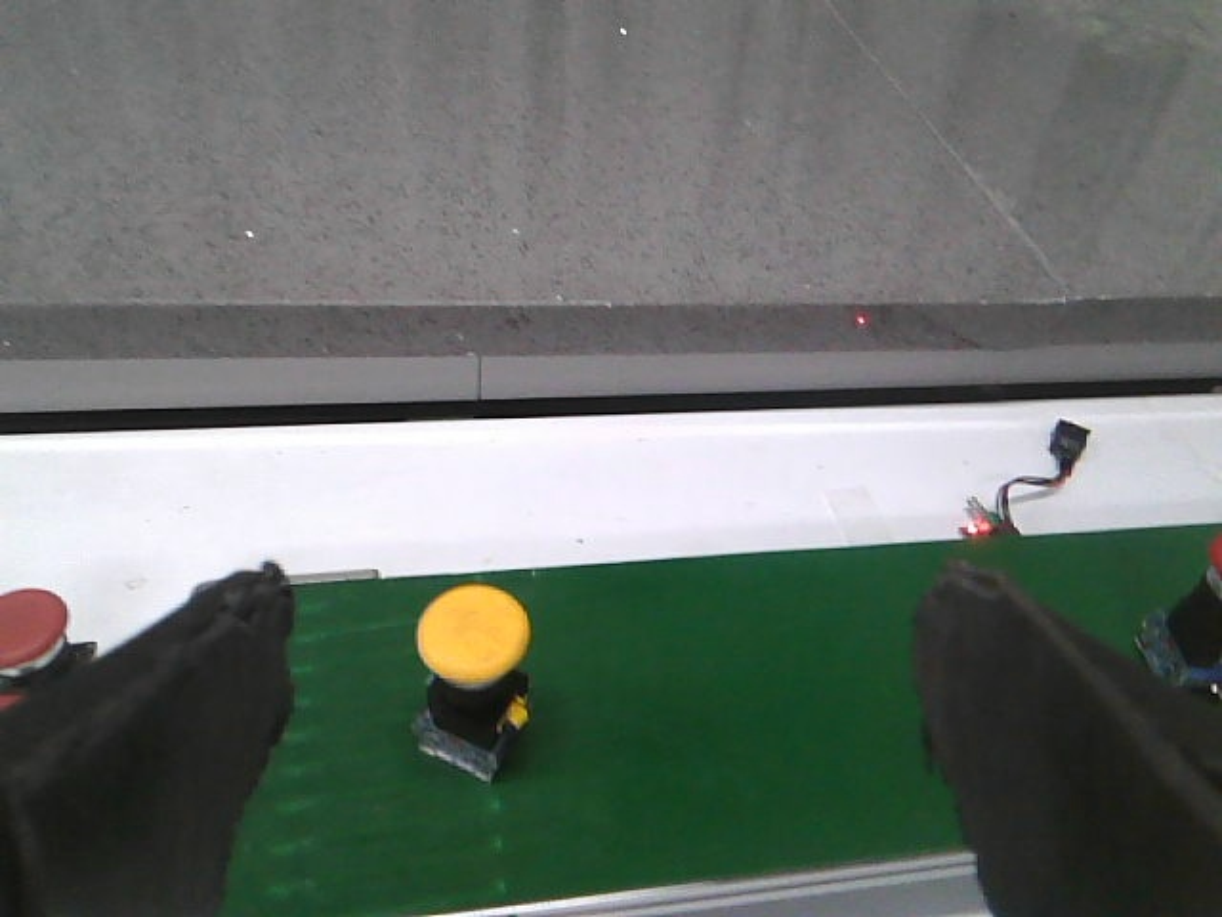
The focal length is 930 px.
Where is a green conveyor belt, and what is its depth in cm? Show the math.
Position in the image: (722, 730)
Edge pixels: (708, 558), (730, 876)
Span in pixels = √((730 − 708)² + (876 − 558)²) = 319 px
Physical span ≈ 14.2 cm
Depth = focal length × physical span / span in pixels = 930 × 14.2 / 319 = 41.4 cm
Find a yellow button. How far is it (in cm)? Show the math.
Position in the image: (472, 631)
Edge pixels: (436, 672), (511, 596)
Span in pixels = √((511 − 436)² + (672 − 596)²) = 107 px
Physical span ≈ 3.5 cm
Depth = focal length × physical span / span in pixels = 930 × 3.5 / 107 = 30.4 cm
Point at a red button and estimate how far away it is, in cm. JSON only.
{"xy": [31, 612], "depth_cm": 38.7}
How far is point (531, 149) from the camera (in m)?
0.679
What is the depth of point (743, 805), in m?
0.359
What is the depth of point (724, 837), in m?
0.349
